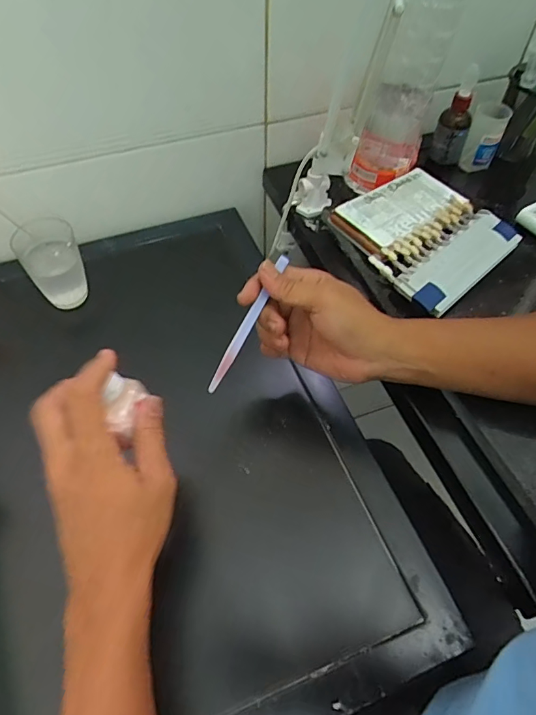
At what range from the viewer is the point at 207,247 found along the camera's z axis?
2.161 feet

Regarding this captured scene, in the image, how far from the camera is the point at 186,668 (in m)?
0.468

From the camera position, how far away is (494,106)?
0.654m

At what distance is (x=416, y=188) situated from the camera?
0.600 meters

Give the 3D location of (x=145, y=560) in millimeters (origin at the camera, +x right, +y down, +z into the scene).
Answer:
(-81, 135, 318)

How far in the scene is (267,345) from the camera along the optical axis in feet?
1.477

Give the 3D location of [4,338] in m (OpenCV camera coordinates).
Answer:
(-0.357, -0.026, 0.649)

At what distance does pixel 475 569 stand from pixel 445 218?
16.37 inches

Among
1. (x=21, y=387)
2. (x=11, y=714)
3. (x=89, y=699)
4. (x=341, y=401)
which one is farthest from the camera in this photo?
(x=21, y=387)

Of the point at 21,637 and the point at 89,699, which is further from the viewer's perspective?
the point at 21,637

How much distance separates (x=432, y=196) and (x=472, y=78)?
25.8 centimetres

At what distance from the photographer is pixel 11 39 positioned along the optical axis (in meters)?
0.807

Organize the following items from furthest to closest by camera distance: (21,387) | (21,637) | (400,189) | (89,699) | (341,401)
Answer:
(21,387), (400,189), (341,401), (21,637), (89,699)

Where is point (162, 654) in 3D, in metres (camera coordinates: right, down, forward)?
(-0.103, 0.291, 0.470)

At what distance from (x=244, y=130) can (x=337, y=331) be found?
35.8 centimetres

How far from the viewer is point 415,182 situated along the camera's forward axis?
60.6cm

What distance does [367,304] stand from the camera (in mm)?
424

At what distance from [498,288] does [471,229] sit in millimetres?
81

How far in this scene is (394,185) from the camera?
0.603m

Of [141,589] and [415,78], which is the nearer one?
[141,589]

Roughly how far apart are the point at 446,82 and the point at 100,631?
0.773 m

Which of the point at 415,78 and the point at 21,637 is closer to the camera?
the point at 21,637

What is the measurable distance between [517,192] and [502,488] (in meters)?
0.559
